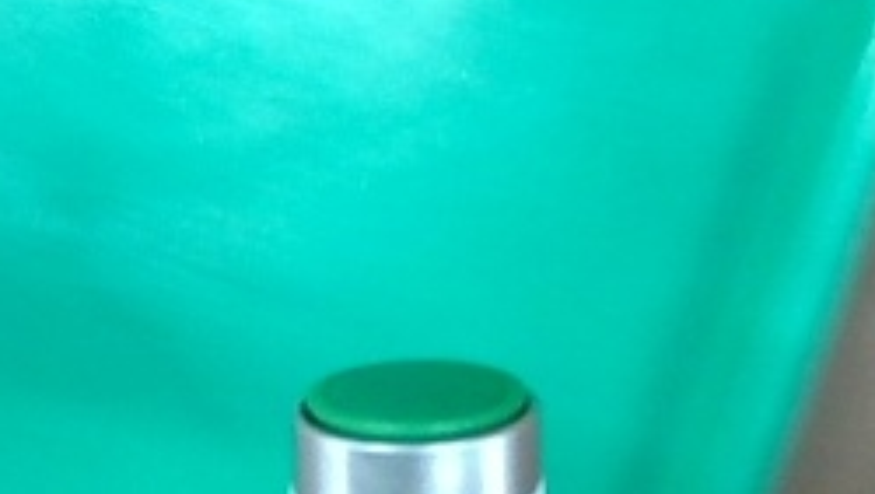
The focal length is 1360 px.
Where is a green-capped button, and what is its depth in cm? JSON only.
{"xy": [390, 401], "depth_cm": 14.6}
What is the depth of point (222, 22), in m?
0.302
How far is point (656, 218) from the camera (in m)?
0.298
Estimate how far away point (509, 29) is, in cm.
29.5
